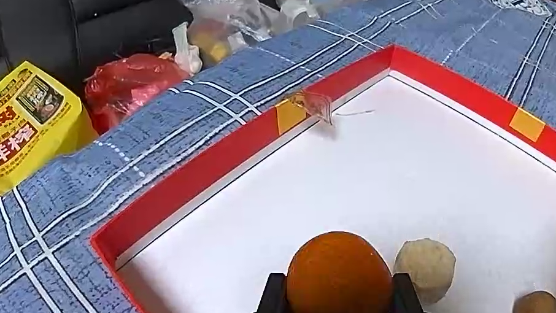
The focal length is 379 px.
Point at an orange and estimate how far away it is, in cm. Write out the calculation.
Position in the image: (339, 285)
Edge pixels: (286, 279), (391, 291)
Apparent span = √((391 − 286)² + (291 − 279)²) = 106 px
Real span ≈ 3.0 cm
Distance from the camera = focal length × real span / apparent span = 379 × 3.0 / 106 = 10.7 cm
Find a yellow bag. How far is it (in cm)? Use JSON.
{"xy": [19, 129], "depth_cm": 50.3}
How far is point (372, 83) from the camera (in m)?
0.286
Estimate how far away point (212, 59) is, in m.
0.756
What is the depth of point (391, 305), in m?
0.107
